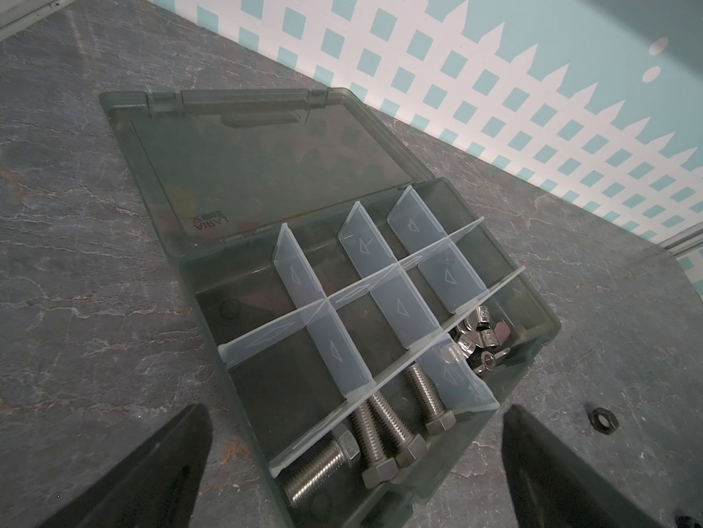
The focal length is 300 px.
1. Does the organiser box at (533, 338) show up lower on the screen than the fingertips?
no
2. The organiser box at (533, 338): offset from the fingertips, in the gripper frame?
right 18.7 centimetres, then down 11.9 centimetres, then forward 17.0 centimetres
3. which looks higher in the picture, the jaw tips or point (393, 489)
the jaw tips
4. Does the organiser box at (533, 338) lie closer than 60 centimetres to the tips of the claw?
yes
